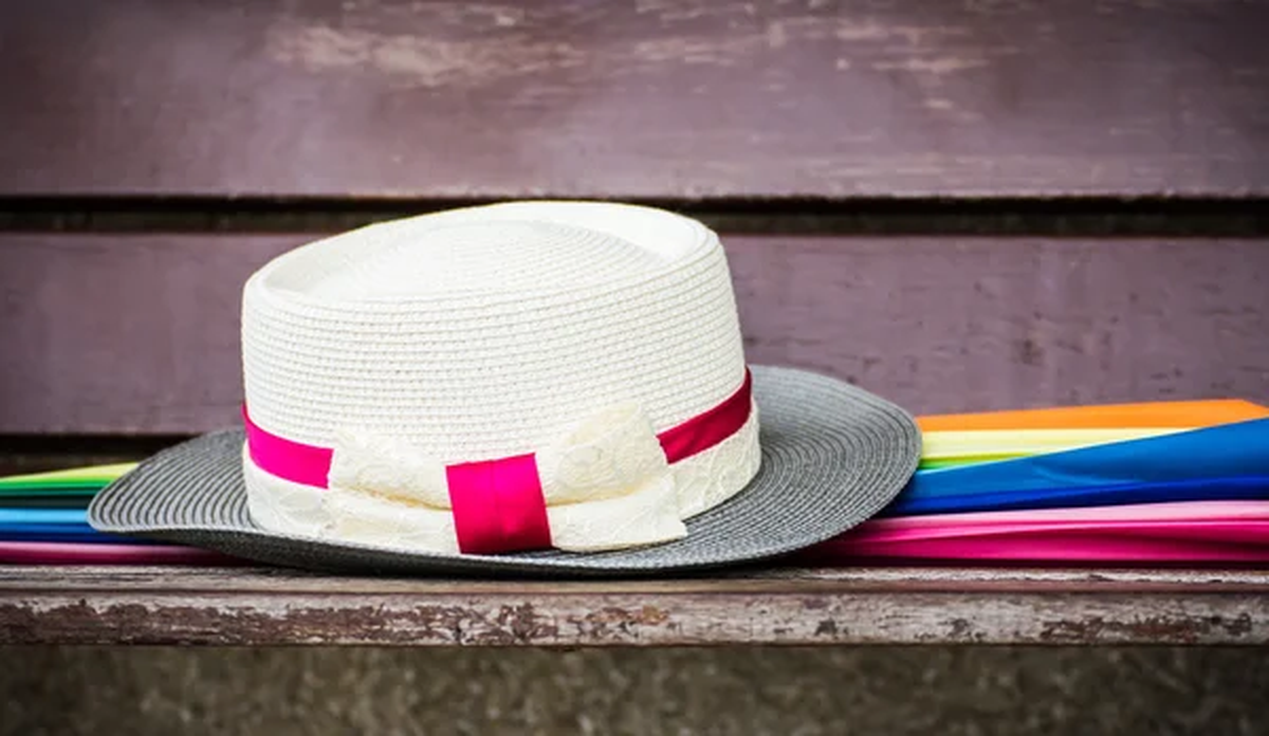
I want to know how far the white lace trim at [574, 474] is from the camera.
0.717 m
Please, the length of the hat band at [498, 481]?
0.187 m
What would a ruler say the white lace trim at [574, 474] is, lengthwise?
0.197 m
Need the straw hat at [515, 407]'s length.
0.315 m
